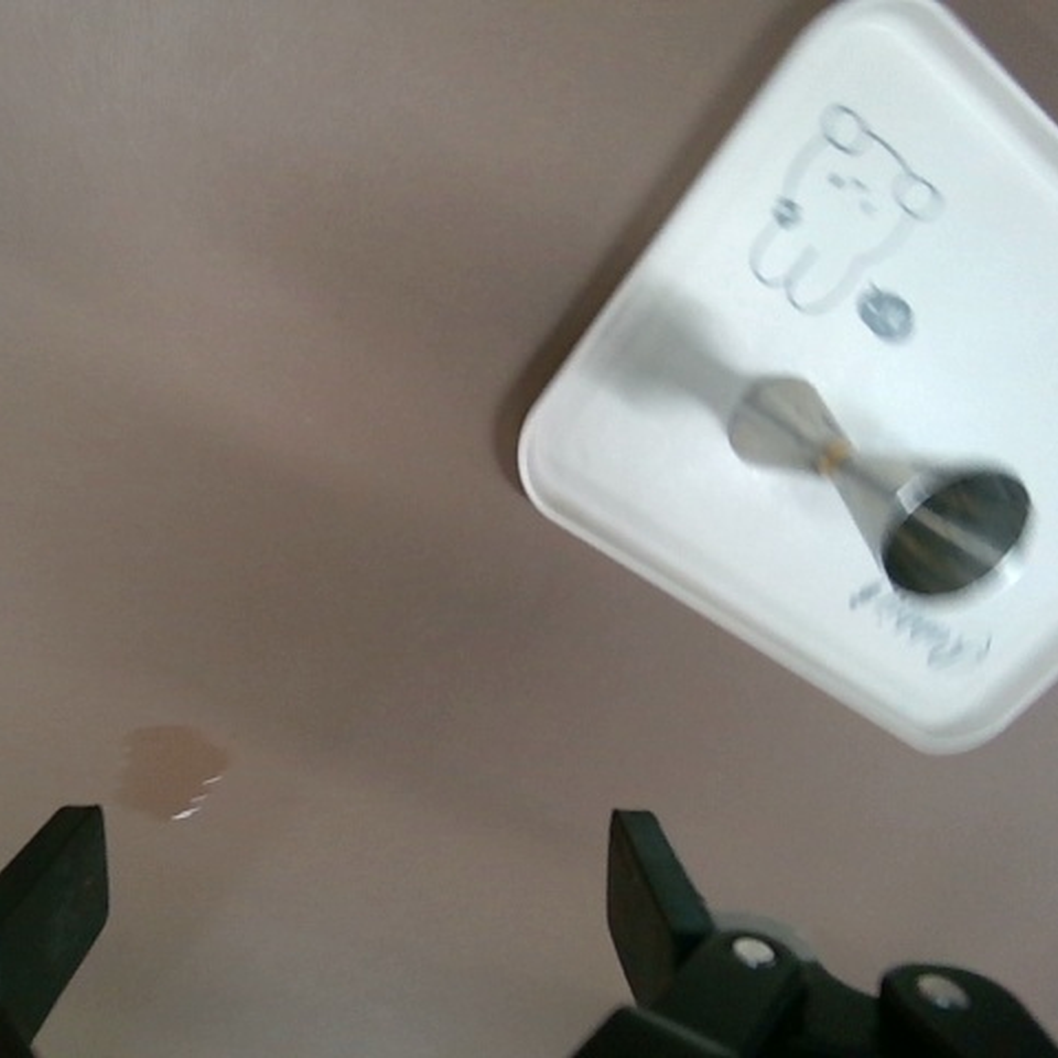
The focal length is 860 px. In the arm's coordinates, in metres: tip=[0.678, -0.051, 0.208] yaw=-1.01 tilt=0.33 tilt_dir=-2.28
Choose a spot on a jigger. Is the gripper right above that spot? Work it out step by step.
Jigger: at (944, 527)
Spot straight below the gripper: (332, 493)
Offset right in the picture ≈ 0.182 m
Offset up in the picture ≈ 0.020 m (measured in the arm's xy plane; from this camera angle, the point appears below the landing spot)
Picture right, in the arm's axes = (cos(yaw), sin(yaw)) = (cos(-1.01), sin(-1.01)) = (0.532, -0.847)
Picture up, in the arm's axes = (-sin(yaw), cos(yaw)) = (0.847, 0.532)
Move = offset right * picture right + offset up * picture up = 0.182 * (0.532, -0.847) + 0.020 * (0.847, 0.532) = (0.114, -0.144) m
Target = tip + move = (0.678, -0.051) + (0.114, -0.144) = (0.792, -0.195) m
Distance to move = sqrt(0.114^2 + (-0.144)^2) = 0.184 m
Lined up (within 0.02 m)? 0.184 >= 0.02, so no
